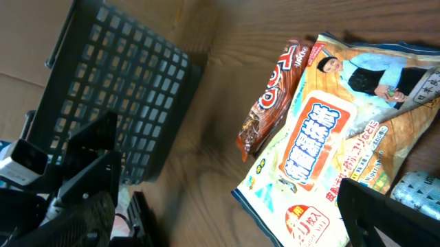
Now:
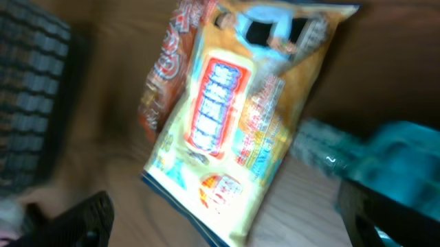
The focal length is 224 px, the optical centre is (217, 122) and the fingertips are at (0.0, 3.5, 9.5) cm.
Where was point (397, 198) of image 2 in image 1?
out of view
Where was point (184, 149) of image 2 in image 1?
[275, 174]
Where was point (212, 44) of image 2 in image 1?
[314, 84]
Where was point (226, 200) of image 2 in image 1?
[310, 231]
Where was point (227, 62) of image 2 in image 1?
[327, 102]
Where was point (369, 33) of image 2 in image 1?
out of view
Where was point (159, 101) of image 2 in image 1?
[255, 127]
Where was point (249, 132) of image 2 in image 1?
[341, 170]
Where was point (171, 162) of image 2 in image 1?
[261, 184]
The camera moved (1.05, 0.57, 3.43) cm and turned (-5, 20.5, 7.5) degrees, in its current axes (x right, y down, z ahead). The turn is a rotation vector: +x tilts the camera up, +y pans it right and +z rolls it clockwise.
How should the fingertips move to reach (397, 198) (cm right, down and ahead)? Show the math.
Match in image 1: out of view, so can't triangulate
Estimated depth ≈ 11.7 cm
Right of the camera ≈ 9.5 cm
Down from the camera ≈ 4.1 cm
From the fingertips = (right, down, depth) - fingertips = (9.5, 4.1, 11.7) - (0.0, 3.5, 9.5) = (9.5, 0.6, 2.2) cm
Would closing now pinch that exact spot? no
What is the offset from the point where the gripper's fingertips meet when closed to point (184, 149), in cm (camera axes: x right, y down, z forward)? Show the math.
Match in image 1: (275, 174)
Lens distortion: small
With the camera's turn undone = (275, 174) rotated by (5, -20.5, -7.5) degrees = (198, 150)
Disparity in x = 198 - 184 = 14 px
Pixels from centre = 198 - 217 = -19 px
Depth = (focal length * move right - pixels from centre * move ahead) / disparity = (224 * 1.05 - (-19) * 3.43) / 14 = (235.2 - (-65.17)) / 14 = 300.37 / 14 = 21.5 cm
Right of the camera = (x - centre x) * depth / focal length = (184 - 217) * 21.5 / 224 = -3.2 cm
Down from the camera = (y - centre y) * depth / focal length = (149 - 122) * 21.5 / 224 = 2.6 cm
From the fingertips = (right, down, depth) - fingertips = (-3.2, 2.6, 21.5) - (0.0, 3.5, 9.5) = (-3.2, -0.9, 12.0) cm
Would closing now pinch that exact spot? no
